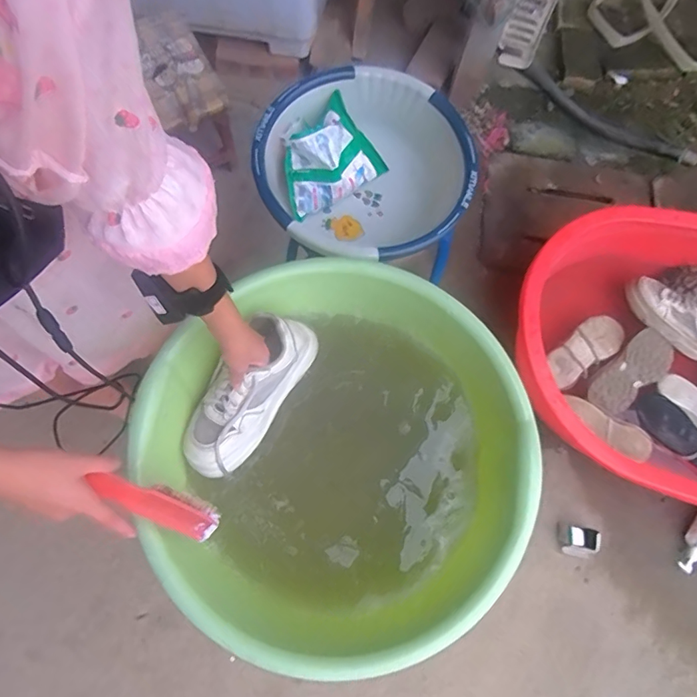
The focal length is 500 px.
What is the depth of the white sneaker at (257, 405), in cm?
67.5
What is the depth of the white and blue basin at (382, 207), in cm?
85.8
